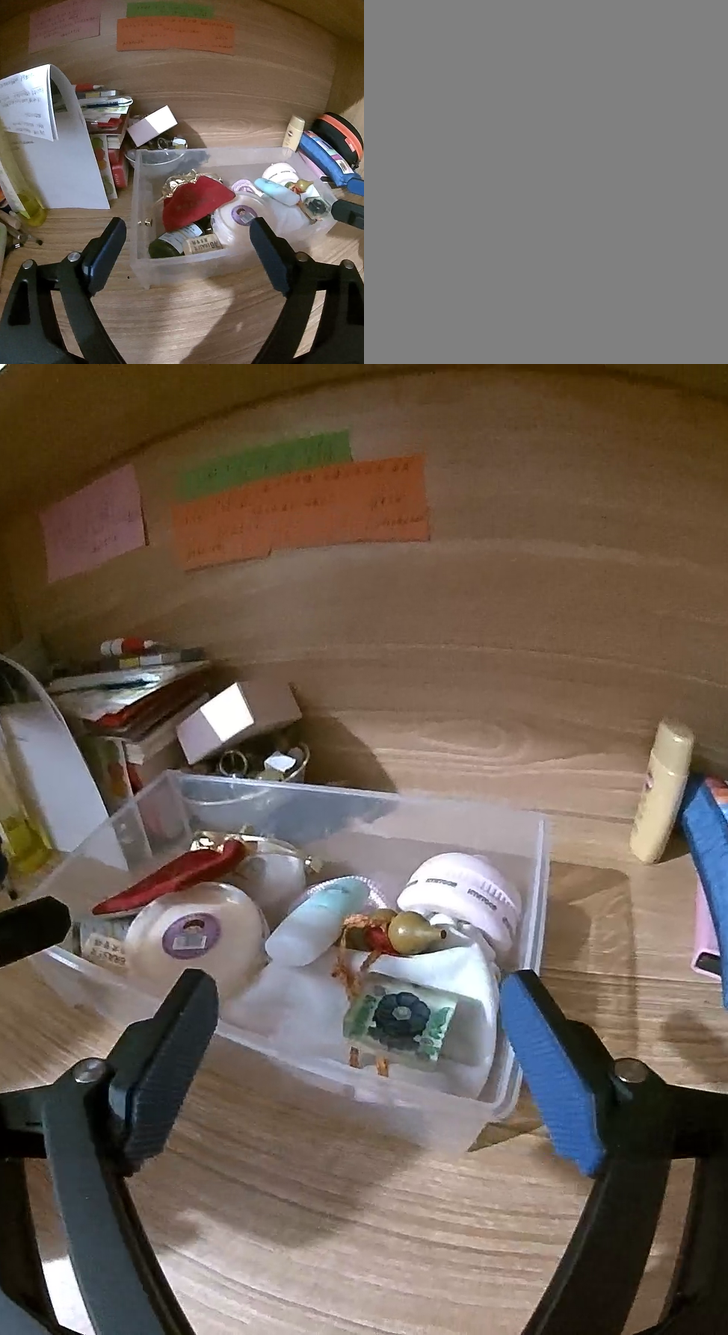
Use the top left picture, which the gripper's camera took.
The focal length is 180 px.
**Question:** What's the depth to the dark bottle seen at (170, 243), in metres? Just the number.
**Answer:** 0.160

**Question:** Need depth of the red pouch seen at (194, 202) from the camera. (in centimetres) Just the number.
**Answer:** 19.3

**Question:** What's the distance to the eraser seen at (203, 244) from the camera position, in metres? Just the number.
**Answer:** 0.161

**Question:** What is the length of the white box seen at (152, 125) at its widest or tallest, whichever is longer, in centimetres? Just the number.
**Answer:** 7.0

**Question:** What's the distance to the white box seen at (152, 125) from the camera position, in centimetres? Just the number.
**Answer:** 25.7

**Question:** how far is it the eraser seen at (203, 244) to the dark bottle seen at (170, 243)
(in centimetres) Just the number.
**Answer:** 3.0

